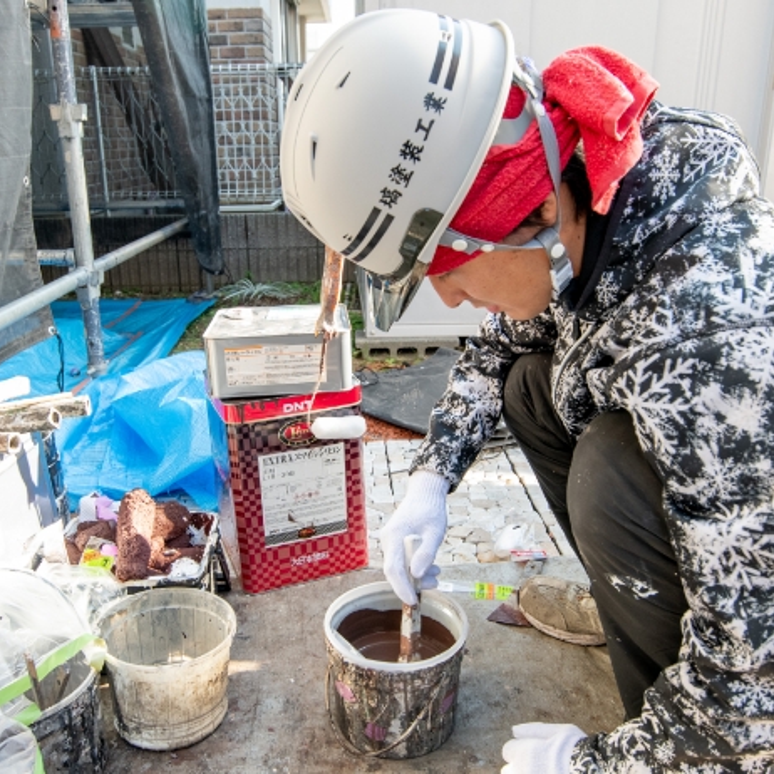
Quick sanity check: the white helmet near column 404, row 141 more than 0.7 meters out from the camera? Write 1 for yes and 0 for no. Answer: 1
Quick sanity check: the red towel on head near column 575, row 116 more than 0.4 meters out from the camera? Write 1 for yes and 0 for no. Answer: 1
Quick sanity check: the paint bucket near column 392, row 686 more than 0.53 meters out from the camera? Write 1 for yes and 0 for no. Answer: 1
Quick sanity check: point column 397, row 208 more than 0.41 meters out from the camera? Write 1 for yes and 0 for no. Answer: 1
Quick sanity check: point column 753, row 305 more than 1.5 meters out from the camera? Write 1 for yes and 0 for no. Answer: 0
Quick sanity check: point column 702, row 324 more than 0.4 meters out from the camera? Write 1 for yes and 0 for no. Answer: 1
